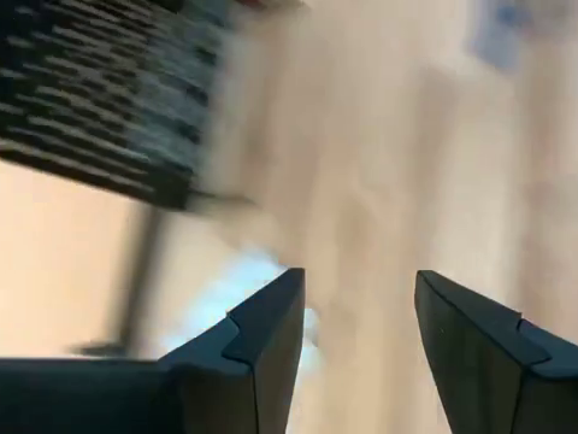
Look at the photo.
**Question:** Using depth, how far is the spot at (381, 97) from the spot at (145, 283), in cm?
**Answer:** 36.5

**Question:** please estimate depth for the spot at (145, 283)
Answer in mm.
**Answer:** 510

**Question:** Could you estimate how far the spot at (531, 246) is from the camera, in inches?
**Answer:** 12.0

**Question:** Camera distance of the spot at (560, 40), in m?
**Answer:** 0.326

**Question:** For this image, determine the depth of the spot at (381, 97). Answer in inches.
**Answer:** 15.9

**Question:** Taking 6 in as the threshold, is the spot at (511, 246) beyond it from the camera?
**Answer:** Yes.

